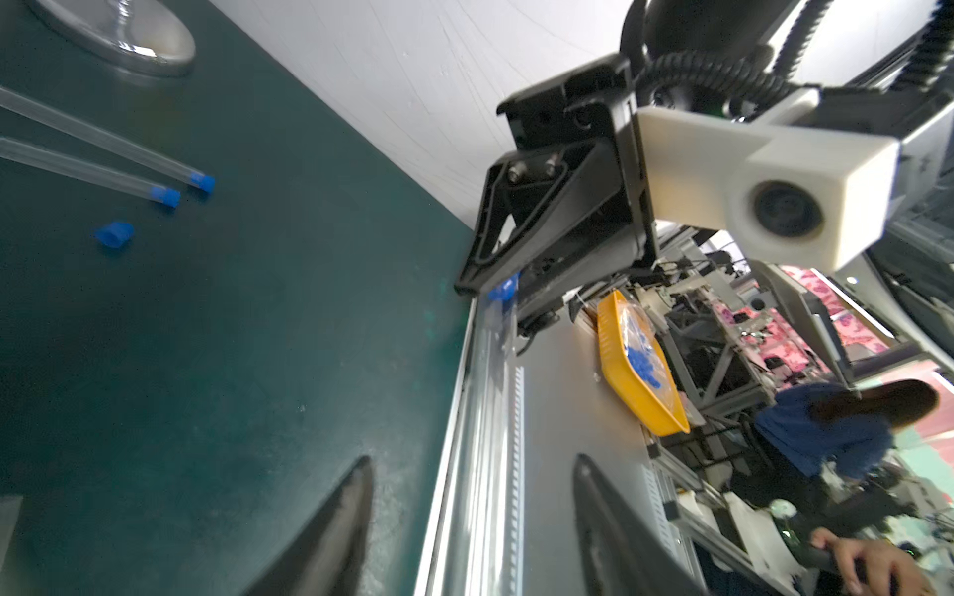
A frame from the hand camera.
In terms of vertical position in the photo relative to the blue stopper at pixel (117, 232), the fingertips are further down.
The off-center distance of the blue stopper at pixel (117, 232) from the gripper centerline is 296 mm to the left.
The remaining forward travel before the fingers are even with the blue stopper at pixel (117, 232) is 207 mm.
